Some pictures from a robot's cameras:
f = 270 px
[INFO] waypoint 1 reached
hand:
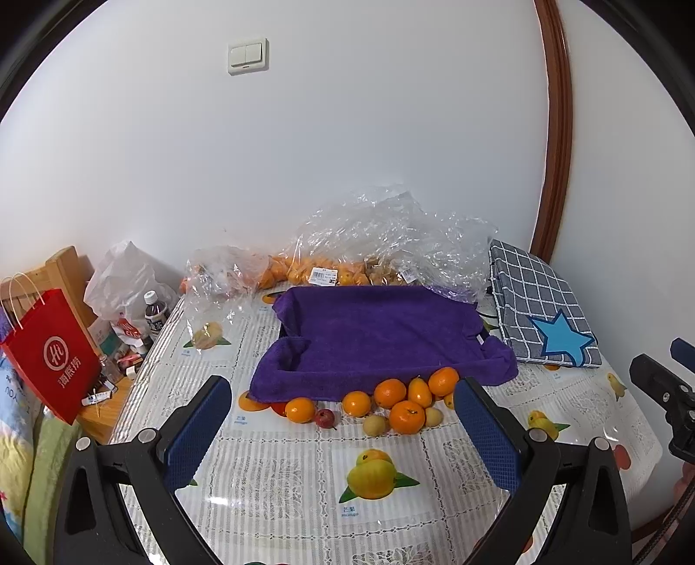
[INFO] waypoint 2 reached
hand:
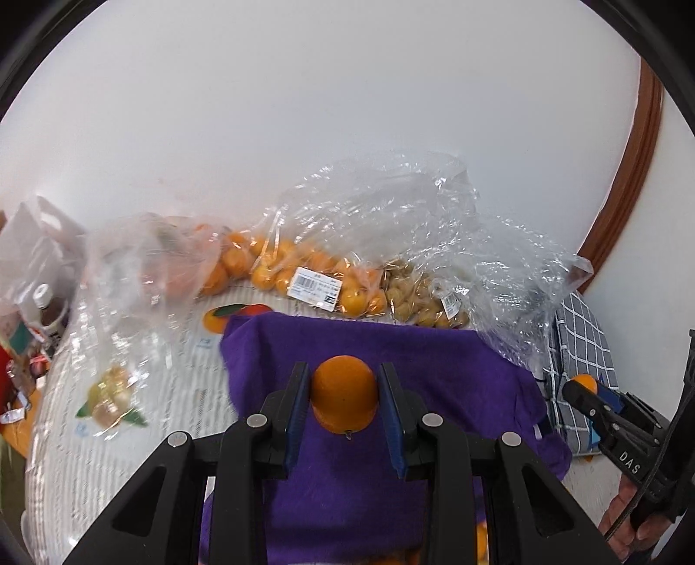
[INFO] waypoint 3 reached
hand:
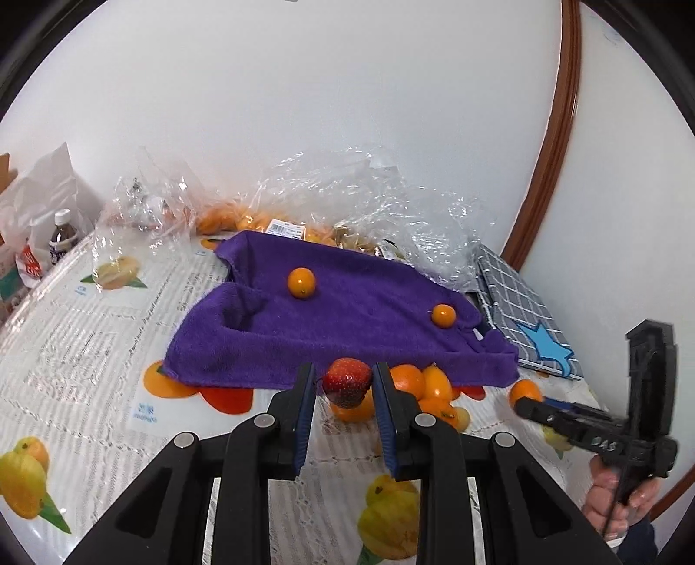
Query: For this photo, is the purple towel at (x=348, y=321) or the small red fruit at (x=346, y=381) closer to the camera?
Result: The small red fruit
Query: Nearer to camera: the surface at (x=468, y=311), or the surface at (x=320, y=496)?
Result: The surface at (x=320, y=496)
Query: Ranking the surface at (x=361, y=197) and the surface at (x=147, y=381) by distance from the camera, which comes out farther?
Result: The surface at (x=361, y=197)
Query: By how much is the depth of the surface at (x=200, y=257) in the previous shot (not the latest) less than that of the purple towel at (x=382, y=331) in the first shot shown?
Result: 17.8 centimetres
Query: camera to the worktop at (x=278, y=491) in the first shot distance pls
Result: ~22.4 centimetres
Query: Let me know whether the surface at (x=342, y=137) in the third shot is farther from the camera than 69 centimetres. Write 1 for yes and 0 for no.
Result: 0
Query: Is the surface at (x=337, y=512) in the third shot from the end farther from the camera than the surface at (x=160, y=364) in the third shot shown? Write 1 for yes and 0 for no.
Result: 1
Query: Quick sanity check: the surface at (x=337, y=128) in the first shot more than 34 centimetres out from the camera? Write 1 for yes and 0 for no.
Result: 1
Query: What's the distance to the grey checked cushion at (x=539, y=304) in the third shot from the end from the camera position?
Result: ~45.8 centimetres
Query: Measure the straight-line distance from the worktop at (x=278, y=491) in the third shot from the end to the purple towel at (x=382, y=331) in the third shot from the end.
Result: ~29.8 centimetres
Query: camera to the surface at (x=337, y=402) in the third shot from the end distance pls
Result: ~33.3 centimetres
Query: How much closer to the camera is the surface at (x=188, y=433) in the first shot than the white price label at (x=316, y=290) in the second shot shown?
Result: 23.7 centimetres
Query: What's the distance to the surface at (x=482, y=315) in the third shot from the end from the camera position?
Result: ~48.8 centimetres
